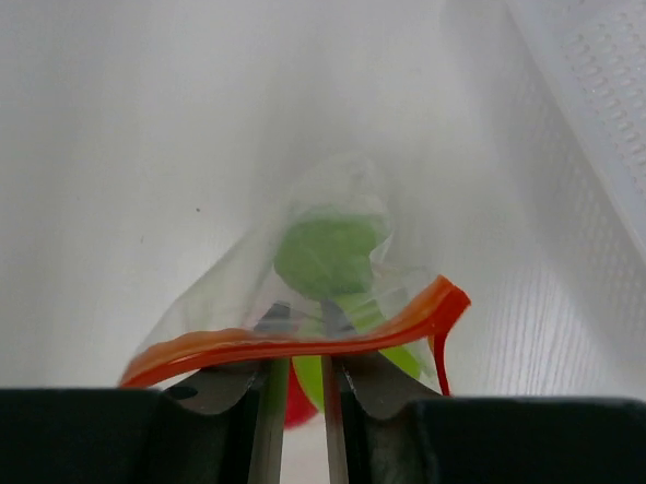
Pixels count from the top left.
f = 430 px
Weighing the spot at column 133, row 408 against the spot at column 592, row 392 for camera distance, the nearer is the spot at column 133, row 408.
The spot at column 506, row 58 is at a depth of 13.6 inches.
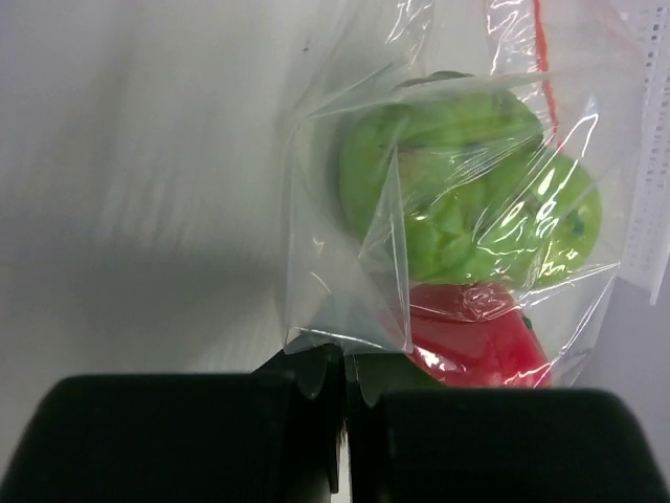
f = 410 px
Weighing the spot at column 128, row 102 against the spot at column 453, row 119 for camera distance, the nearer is the spot at column 128, row 102.
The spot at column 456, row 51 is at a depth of 8.3 inches.
